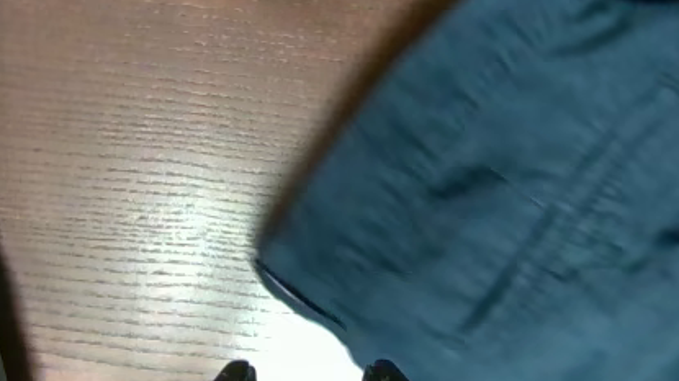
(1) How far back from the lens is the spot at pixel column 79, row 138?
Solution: around 0.214 m
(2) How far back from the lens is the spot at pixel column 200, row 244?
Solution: around 0.235 m
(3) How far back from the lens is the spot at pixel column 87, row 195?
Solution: around 0.222 m
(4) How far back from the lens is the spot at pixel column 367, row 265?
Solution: around 0.244 m
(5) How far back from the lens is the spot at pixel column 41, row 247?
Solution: around 0.226 m
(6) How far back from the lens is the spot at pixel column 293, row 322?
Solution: around 0.253 m
